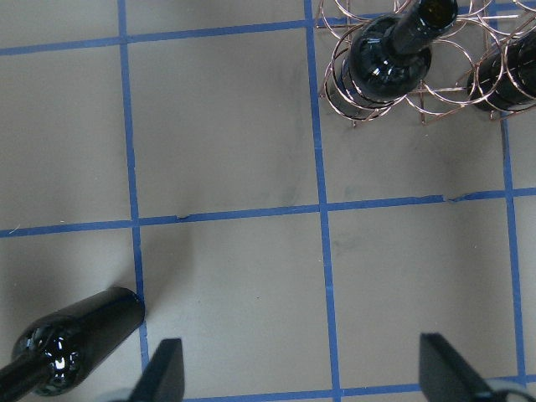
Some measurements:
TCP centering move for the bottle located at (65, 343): left 0.194 metres, then down 0.085 metres
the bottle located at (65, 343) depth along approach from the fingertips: 0.178 metres
